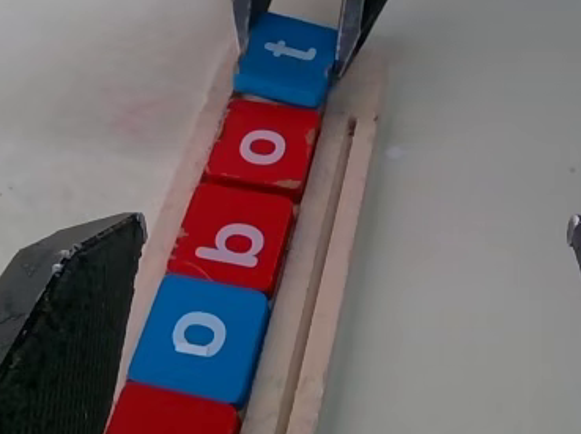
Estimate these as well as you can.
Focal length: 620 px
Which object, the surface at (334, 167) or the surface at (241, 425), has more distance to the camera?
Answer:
surface at (334, 167)
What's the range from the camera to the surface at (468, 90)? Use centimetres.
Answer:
21.4
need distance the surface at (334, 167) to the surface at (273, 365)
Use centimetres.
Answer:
6.6
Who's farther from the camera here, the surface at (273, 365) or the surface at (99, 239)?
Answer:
surface at (273, 365)
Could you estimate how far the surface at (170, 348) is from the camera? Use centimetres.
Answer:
16.0
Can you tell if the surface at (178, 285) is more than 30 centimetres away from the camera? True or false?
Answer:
False
